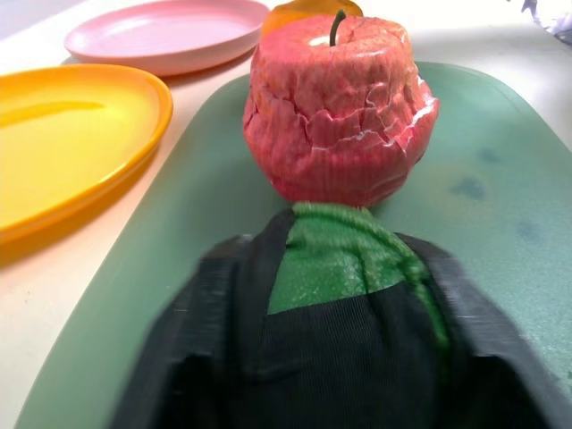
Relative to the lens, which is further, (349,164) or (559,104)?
(559,104)

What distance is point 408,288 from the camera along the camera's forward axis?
0.069 m

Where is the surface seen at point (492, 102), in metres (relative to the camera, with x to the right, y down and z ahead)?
(0.135, -0.074, 0.227)

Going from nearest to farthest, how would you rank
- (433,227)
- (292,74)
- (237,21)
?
(292,74) → (433,227) → (237,21)

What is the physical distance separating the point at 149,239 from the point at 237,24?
0.301 m

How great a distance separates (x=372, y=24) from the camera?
115 millimetres

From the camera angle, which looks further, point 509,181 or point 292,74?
point 509,181

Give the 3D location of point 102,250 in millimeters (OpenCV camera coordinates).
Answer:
(-84, 16, 161)

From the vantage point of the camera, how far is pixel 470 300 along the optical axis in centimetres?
6.5

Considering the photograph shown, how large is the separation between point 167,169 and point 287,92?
4.42 inches

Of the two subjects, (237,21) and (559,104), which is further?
(237,21)

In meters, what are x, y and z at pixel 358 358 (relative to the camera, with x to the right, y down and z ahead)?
(0.013, 0.026, 0.064)

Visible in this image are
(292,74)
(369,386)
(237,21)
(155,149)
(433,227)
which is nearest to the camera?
(369,386)

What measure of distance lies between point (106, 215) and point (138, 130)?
71 millimetres

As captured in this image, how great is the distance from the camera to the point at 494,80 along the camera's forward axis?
0.820 feet

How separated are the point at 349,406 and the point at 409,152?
0.280 ft

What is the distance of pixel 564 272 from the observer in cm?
12.8

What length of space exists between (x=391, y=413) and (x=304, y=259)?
33 millimetres

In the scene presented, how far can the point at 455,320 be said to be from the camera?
0.200 ft

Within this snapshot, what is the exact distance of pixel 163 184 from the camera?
191 millimetres

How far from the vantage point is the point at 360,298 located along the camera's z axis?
0.070 meters

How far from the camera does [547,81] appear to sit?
0.803 ft

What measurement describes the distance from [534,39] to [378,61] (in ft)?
0.966
